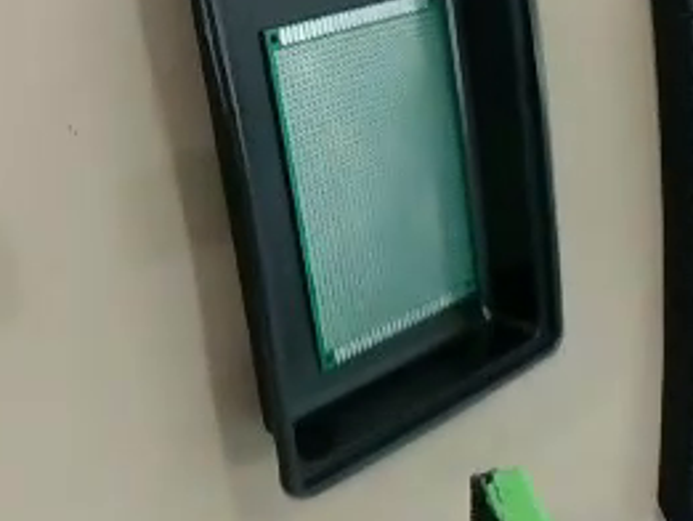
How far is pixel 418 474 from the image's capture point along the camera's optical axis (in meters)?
0.37

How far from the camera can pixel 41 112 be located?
0.810ft

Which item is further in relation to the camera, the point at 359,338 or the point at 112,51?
the point at 359,338

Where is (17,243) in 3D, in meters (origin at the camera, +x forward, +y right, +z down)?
(0.249, -0.089, -0.004)

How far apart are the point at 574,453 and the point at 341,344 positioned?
0.17m

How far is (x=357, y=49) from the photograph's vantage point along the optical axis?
1.032ft

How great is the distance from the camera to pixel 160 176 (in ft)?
0.90

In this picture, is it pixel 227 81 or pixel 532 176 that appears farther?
pixel 532 176

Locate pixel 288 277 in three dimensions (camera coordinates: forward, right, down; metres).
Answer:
(0.312, -0.019, 0.006)

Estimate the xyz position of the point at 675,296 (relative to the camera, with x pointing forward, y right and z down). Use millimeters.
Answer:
(475, 169, 19)

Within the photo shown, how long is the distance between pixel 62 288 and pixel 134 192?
1.36 inches

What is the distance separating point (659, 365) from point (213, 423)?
0.28 meters

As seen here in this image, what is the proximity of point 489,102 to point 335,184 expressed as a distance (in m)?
0.07

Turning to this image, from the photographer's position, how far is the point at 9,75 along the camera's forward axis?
9.40 inches

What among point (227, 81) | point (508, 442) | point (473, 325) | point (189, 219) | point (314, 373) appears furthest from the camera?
point (508, 442)

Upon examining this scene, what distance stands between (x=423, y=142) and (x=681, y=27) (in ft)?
0.55

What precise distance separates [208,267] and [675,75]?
0.26 meters

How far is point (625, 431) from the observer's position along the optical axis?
479 mm

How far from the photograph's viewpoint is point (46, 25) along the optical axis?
0.24m

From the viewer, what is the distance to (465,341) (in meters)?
0.37

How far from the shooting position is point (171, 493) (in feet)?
0.98

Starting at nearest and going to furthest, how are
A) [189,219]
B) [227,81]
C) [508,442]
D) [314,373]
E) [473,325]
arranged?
[227,81] → [189,219] → [314,373] → [473,325] → [508,442]

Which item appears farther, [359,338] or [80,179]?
[359,338]
